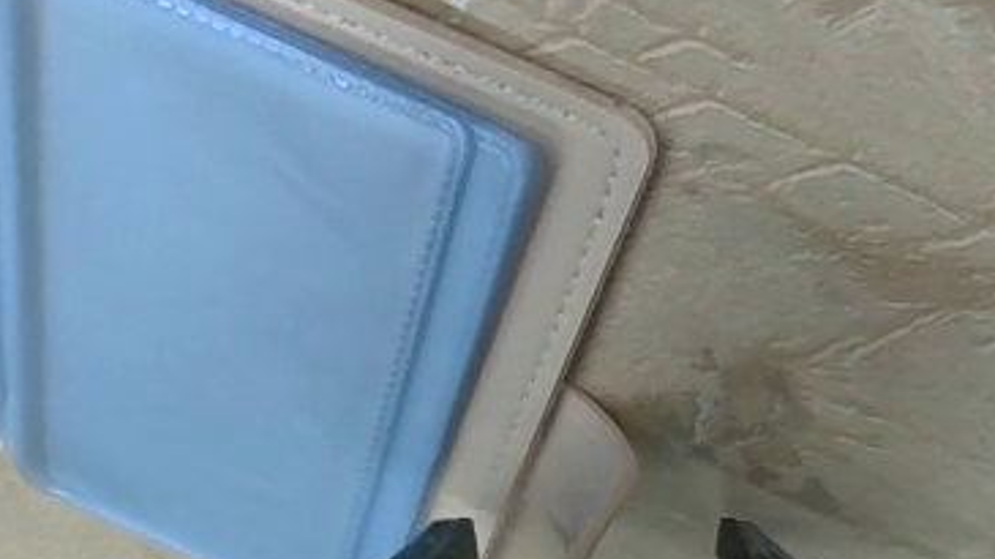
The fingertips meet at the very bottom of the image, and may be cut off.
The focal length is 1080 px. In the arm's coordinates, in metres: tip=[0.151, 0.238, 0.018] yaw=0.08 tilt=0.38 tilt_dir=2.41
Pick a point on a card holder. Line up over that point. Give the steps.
Card holder: pixel (47, 203)
Going straight down, the gripper lands at: (611, 508)
Offset right in the picture ~ -0.081 m
Offset up in the picture ~ 0.040 m
Picture right, in the arm's axes = (cos(yaw), sin(yaw)) = (cos(0.08), sin(0.08)) = (0.997, 0.080)
Picture up, in the arm's axes = (-sin(yaw), cos(yaw)) = (-0.080, 0.997)
Move = offset right * picture right + offset up * picture up = -0.081 * (0.997, 0.080) + 0.040 * (-0.080, 0.997) = (-0.084, 0.033) m
Target = tip + move = (0.151, 0.238) + (-0.084, 0.033) = (0.067, 0.271) m
Length of the move = sqrt((-0.084)**2 + 0.033**2) = 0.090 m
Lined up to begin with (within 0.02 m)? 0.090 >= 0.02, so no
